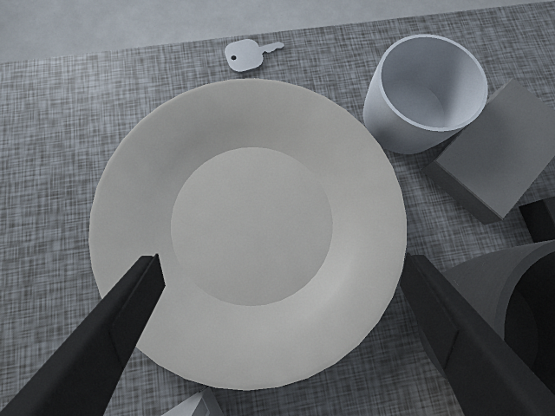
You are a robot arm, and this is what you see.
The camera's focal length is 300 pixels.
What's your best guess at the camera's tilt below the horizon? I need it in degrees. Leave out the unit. 76
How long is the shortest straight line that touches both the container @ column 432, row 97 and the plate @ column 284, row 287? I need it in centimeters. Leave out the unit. 1
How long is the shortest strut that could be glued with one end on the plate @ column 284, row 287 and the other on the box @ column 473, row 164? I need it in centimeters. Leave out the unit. 3
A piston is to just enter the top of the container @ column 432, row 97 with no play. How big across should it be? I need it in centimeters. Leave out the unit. 6
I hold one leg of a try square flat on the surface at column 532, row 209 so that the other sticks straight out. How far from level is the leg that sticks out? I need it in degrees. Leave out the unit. 0
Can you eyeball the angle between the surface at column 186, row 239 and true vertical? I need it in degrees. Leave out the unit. 90
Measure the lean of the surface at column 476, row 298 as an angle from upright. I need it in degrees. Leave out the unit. 1
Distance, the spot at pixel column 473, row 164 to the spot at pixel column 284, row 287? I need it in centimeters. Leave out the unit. 15
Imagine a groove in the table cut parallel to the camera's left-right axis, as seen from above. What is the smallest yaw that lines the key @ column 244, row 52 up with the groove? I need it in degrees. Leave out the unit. 20
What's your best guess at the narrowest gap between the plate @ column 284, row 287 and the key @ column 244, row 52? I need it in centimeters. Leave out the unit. 3
